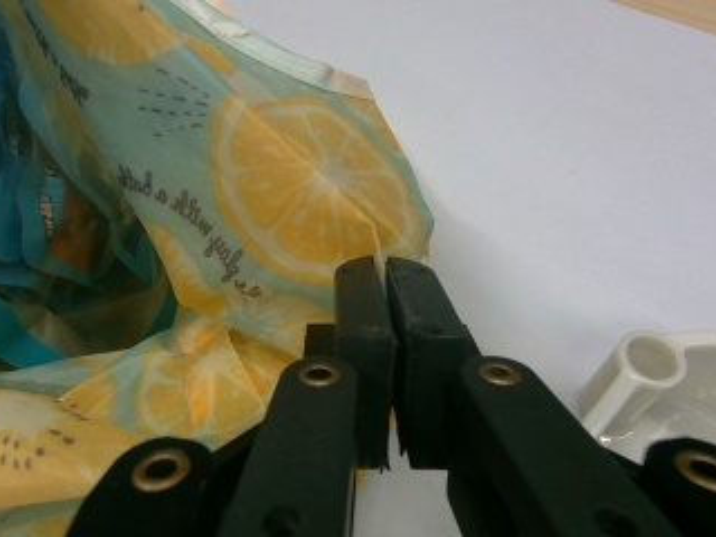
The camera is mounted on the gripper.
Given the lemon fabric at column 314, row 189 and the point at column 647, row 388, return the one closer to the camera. The lemon fabric at column 314, row 189
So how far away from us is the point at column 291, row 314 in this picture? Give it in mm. 116 mm
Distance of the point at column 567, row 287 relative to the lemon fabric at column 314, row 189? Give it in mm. 127 mm
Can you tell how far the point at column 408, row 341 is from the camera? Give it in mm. 79 mm
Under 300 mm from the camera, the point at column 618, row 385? Yes
